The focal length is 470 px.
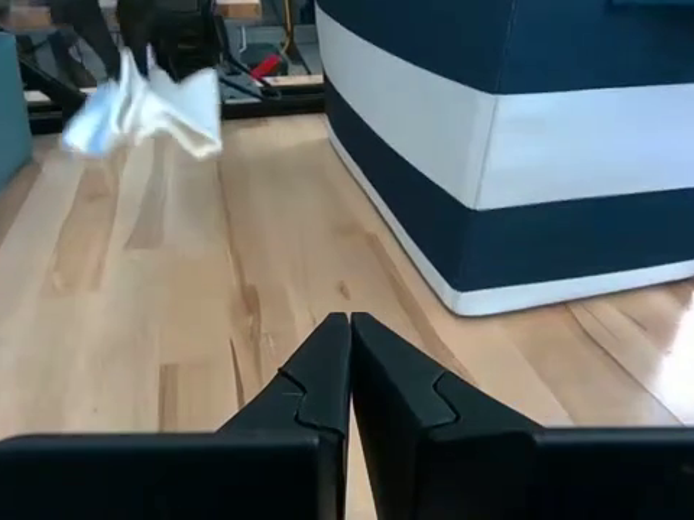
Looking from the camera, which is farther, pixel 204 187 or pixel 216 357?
pixel 204 187

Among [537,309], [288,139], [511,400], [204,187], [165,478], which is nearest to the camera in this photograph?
[165,478]

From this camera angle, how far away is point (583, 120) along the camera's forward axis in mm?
240

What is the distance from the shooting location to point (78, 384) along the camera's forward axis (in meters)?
0.258

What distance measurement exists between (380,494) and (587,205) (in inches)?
9.84

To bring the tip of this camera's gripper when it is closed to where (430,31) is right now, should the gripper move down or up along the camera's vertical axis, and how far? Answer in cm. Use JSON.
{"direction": "up", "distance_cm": 13.4}

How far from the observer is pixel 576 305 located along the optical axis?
0.340 metres

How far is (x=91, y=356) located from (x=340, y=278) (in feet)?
0.568

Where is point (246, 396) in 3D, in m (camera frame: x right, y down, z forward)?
(-0.056, 0.076, 0.261)

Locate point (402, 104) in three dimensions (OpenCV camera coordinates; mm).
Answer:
(34, -96, 295)

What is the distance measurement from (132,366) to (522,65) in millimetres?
259

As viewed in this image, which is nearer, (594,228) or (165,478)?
(165,478)

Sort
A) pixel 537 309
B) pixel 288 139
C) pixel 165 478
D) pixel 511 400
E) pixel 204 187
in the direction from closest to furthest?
1. pixel 165 478
2. pixel 511 400
3. pixel 537 309
4. pixel 204 187
5. pixel 288 139

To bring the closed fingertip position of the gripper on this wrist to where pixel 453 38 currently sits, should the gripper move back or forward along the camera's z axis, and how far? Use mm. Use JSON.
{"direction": "forward", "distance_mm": 117}

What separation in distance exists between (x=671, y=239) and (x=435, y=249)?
0.158m

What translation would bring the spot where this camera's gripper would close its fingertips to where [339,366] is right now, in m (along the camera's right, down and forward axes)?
(-0.004, -0.001, -0.032)

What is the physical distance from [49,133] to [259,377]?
1.549ft

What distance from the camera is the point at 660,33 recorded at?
0.220 meters

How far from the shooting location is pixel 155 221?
401 mm

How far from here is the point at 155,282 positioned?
336 mm

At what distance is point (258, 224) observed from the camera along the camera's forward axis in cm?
40.5

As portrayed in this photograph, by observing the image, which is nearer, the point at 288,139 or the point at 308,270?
the point at 308,270

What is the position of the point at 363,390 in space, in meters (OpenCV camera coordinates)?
(0.003, 0.025, 0.090)

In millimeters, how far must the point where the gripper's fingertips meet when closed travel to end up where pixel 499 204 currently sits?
179

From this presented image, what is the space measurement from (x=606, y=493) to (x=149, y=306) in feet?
1.042

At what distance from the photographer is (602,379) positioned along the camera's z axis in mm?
288

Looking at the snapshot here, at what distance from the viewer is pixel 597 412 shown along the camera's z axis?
26.8 centimetres
